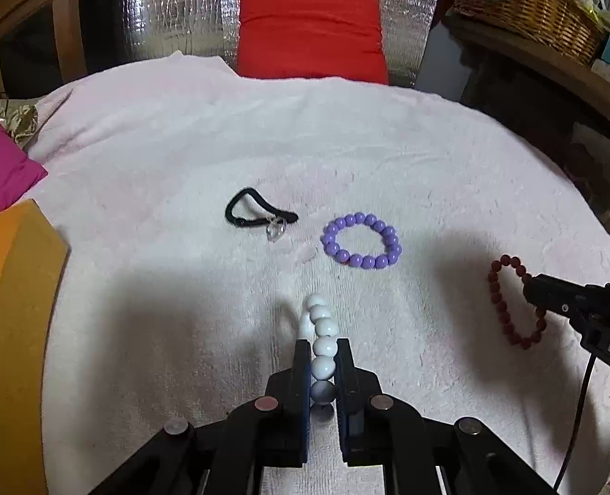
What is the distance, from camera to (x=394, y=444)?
0.06 meters

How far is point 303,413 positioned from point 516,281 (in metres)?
0.23

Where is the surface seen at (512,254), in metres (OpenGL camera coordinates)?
(0.201, -0.002, -0.228)

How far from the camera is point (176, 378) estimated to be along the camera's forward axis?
14.3 centimetres

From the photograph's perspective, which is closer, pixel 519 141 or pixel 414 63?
pixel 519 141

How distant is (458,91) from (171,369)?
1.25 m

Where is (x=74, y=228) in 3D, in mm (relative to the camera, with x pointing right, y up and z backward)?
(-229, 25, -219)

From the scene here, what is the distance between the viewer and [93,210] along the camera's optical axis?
0.24 m

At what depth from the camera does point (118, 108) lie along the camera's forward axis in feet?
1.29

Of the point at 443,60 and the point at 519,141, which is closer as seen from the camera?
the point at 519,141

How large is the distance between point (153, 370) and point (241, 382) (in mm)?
56

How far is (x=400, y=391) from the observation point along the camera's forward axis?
144 millimetres

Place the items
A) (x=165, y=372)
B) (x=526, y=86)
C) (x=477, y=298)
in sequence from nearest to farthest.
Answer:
1. (x=165, y=372)
2. (x=477, y=298)
3. (x=526, y=86)

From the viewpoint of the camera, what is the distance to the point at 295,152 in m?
0.30

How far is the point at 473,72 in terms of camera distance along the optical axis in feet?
2.71

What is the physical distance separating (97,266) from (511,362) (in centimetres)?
32.5

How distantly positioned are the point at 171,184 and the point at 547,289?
0.33 meters

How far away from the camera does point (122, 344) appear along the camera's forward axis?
153mm

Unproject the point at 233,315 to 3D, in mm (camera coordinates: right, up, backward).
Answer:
(-45, -42, -174)

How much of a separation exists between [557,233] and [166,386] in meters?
0.44

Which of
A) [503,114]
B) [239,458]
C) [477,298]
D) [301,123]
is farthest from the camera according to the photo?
[503,114]

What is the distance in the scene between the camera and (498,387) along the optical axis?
142mm

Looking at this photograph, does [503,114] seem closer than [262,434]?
No
